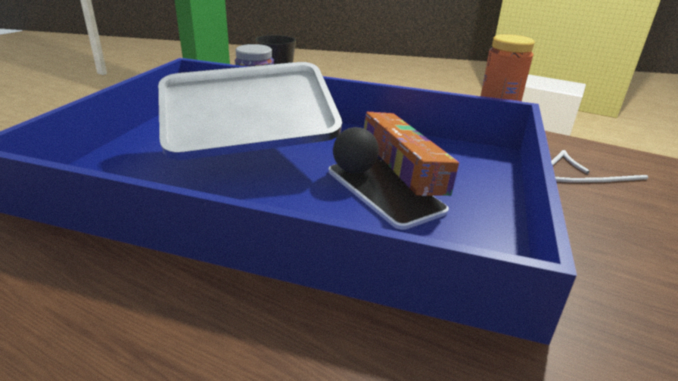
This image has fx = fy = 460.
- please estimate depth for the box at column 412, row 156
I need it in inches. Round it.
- Approximately 21 in
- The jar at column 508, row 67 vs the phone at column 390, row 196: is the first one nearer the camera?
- No
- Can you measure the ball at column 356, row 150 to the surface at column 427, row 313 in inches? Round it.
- Approximately 9 in
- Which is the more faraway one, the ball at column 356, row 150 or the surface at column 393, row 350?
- The ball at column 356, row 150
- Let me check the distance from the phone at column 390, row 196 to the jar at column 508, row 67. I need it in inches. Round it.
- Approximately 12 in
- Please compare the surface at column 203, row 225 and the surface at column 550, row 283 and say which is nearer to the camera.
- The surface at column 550, row 283
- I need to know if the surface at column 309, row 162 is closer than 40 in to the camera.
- Yes
